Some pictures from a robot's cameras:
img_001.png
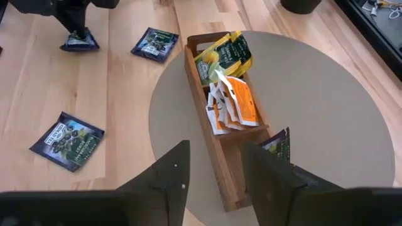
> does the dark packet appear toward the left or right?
Left
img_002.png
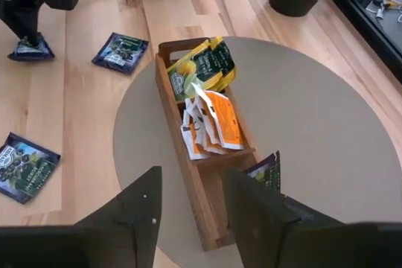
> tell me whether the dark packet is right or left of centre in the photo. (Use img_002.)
Left
